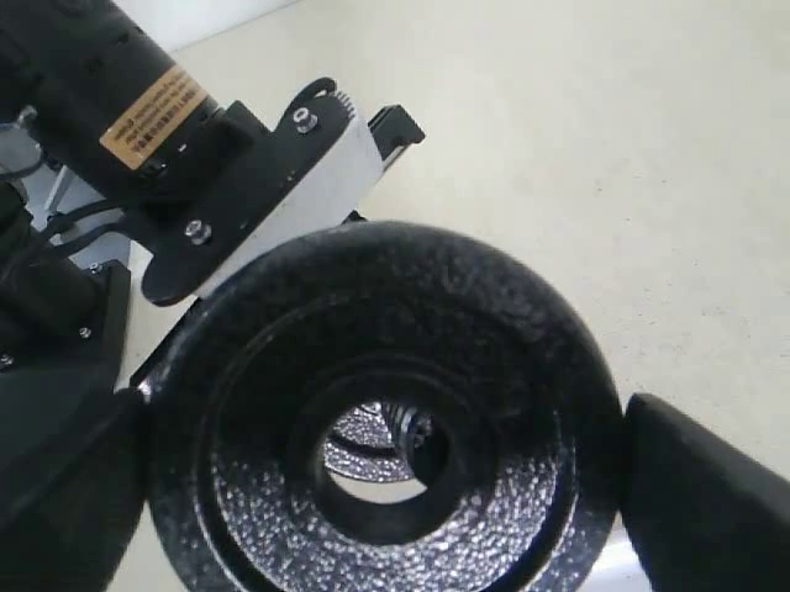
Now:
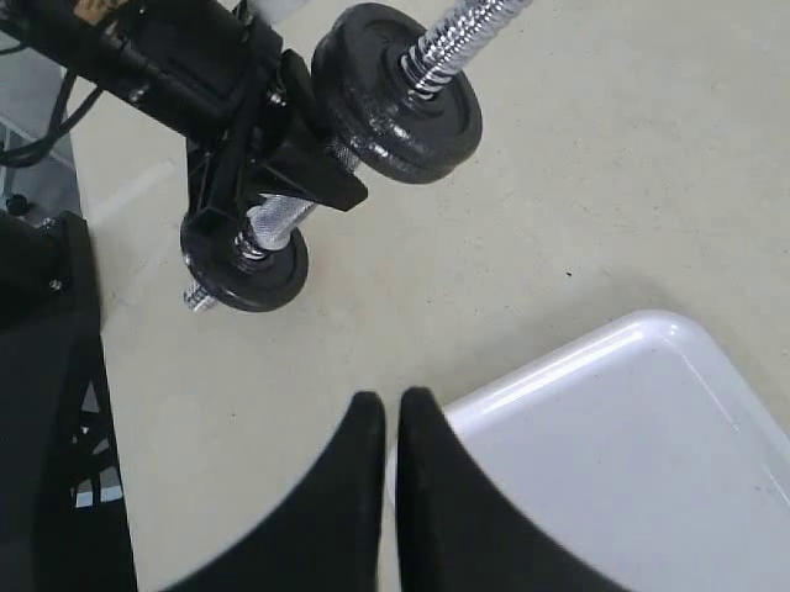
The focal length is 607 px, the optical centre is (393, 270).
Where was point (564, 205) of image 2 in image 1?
[613, 370]
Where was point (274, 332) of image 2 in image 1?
hidden
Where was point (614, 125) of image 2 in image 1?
[674, 300]
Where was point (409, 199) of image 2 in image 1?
hidden
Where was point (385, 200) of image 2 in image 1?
hidden
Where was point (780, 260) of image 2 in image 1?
out of view
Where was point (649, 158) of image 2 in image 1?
[708, 343]
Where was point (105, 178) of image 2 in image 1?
hidden
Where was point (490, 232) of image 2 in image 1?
hidden
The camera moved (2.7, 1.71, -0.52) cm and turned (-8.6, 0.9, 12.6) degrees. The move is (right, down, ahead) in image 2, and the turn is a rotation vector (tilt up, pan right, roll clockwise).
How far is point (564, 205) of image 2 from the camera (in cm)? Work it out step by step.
Match in image 1: (613, 370)
Lens distortion: small
Without the rotation = (613, 370) rotated by (8.6, -0.9, -12.6) degrees = (607, 230)
Disparity in x = 607 - 564 = 43 px
Pixels from centre = 607 - 393 = 214 px
Depth = (focal length × move right - pixels from centre × move ahead) / disparity = (607 × 2.7 - 214 × (-0.52)) / 43 = (1638.9 - (-111.28)) / 43 = 1750.18 / 43 = 40.7 cm
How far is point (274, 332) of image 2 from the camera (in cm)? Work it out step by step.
Match in image 1: hidden, so can't triangulate
Estimated depth ≈ 45.3 cm
